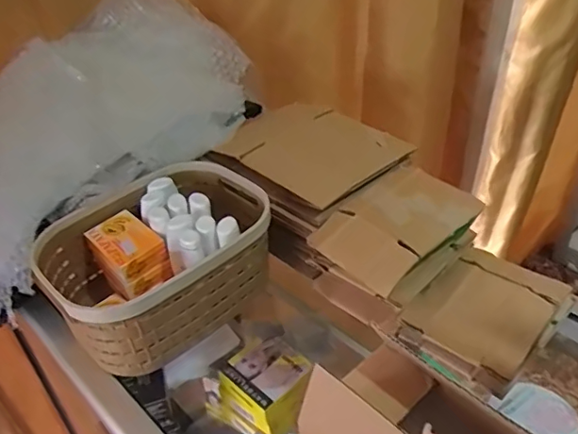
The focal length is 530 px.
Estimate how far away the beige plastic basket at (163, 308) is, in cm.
52.4
